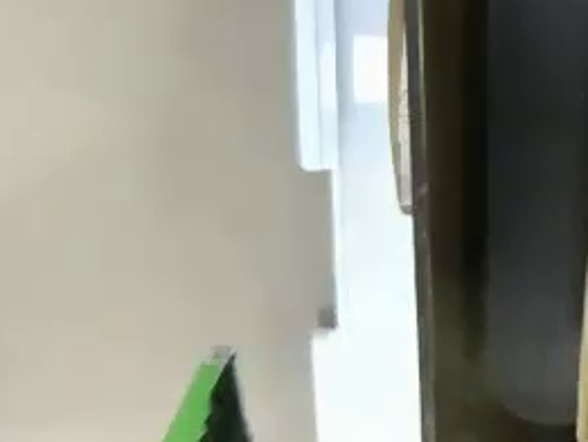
How far are the surface at 210,140 and the surface at 57,149 from each other in mm? 95 mm
depth of the surface at 224,222
Report lengths in mm. 470 mm
distance camera the surface at 275,382
Report lengths in mm. 512 mm
